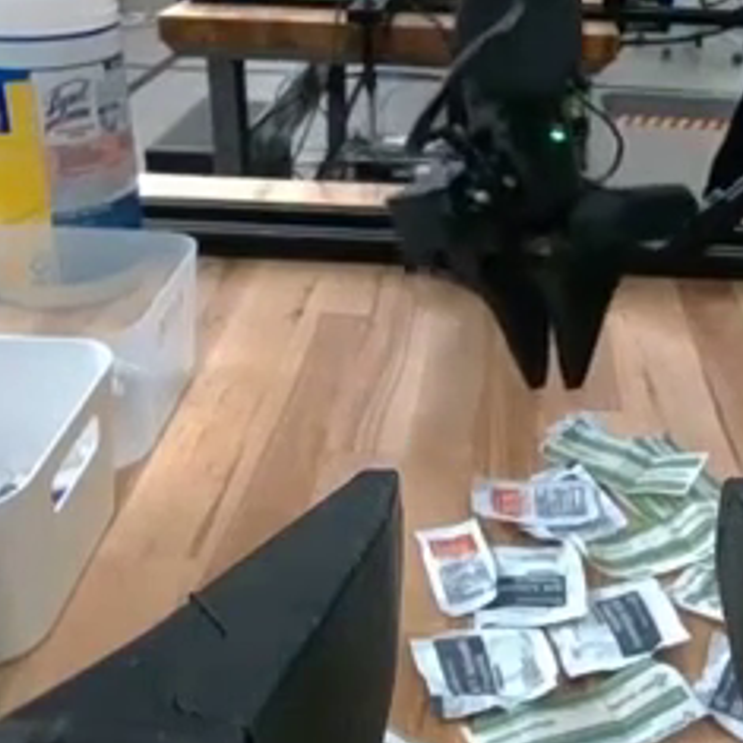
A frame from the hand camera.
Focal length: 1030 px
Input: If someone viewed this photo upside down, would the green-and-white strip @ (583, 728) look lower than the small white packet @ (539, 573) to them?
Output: no
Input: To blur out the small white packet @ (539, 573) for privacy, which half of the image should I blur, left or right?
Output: right
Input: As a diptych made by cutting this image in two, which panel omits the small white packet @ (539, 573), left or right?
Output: left
